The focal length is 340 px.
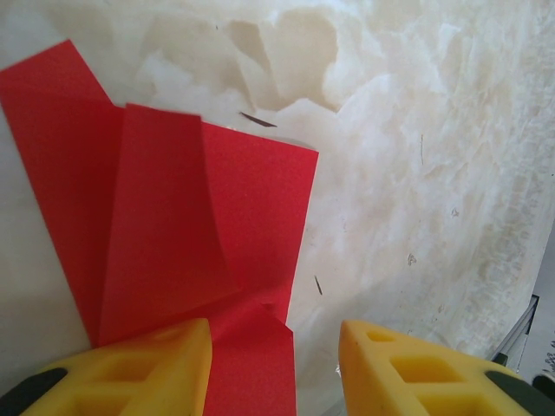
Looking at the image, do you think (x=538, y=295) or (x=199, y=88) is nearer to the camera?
(x=199, y=88)

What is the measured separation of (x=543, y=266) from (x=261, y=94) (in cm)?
69.4

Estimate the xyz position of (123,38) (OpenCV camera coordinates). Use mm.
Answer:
(-28, -32, 63)

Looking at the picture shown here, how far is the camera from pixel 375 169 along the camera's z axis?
13.3 centimetres

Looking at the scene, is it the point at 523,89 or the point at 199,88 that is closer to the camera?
the point at 199,88

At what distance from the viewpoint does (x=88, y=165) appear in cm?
6.3

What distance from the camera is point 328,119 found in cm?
10.7

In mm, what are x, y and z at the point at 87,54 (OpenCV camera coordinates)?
(-33, -28, 60)

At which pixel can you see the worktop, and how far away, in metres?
(417, 172), 0.159 metres

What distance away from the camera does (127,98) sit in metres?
0.07

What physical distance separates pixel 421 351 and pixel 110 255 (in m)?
0.07

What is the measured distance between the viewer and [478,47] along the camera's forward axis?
172mm

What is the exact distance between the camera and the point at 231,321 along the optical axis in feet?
0.32

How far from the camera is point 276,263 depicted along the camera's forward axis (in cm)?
10.4

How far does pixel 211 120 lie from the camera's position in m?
0.08

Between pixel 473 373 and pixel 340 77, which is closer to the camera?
pixel 473 373

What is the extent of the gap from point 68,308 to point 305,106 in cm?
7.8
